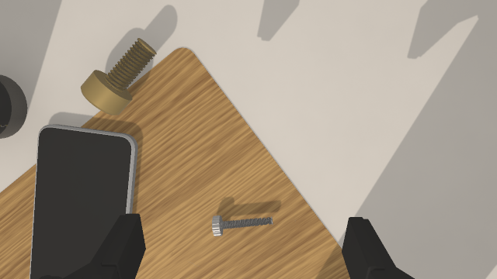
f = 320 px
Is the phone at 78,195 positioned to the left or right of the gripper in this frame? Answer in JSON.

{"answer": "left"}

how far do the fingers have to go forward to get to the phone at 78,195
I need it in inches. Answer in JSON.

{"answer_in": 3.2}

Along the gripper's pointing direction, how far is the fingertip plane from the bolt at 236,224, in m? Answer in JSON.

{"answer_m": 0.064}

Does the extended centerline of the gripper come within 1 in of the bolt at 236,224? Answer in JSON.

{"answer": false}

